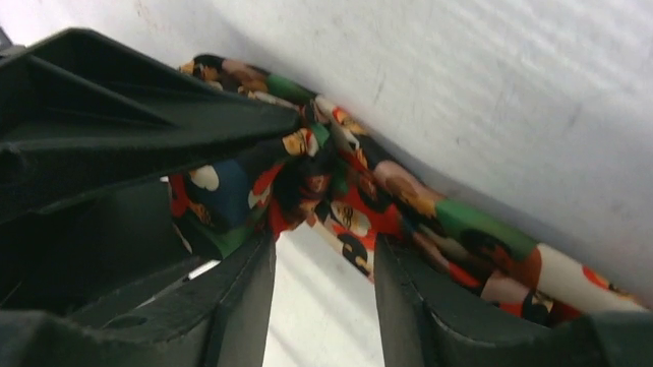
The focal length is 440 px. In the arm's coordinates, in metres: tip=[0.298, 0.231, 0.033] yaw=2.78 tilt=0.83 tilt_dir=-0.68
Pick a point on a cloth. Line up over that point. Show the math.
Cloth: at (318, 177)
Where the gripper would land: (350, 223)
Gap right in the picture: about -0.007 m
Gap up in the picture: about 0.020 m
Picture right, in the arm's axes = (cos(yaw), sin(yaw)) = (cos(2.78), sin(2.78)) = (-0.935, 0.354)
Picture up, in the arm's axes = (-sin(yaw), cos(yaw)) = (-0.354, -0.935)
Move = gap right * picture right + gap up * picture up = -0.007 * (-0.935, 0.354) + 0.020 * (-0.354, -0.935) = (-0.001, -0.021) m
Target = tip + move = (0.298, 0.231) + (-0.001, -0.021) = (0.297, 0.210) m
Distance to move = sqrt((-0.001)^2 + (-0.021)^2) = 0.021 m
Already lined up (within 0.02 m)? 0.021 >= 0.02, so no
